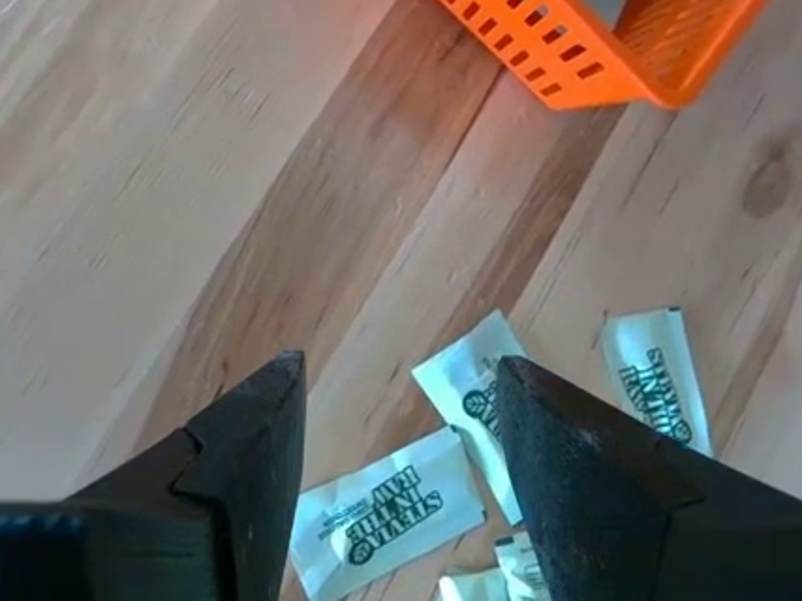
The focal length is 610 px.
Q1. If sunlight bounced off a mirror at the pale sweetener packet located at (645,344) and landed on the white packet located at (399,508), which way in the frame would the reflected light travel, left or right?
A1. left

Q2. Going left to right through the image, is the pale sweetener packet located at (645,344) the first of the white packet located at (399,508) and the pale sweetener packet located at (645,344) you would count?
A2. no

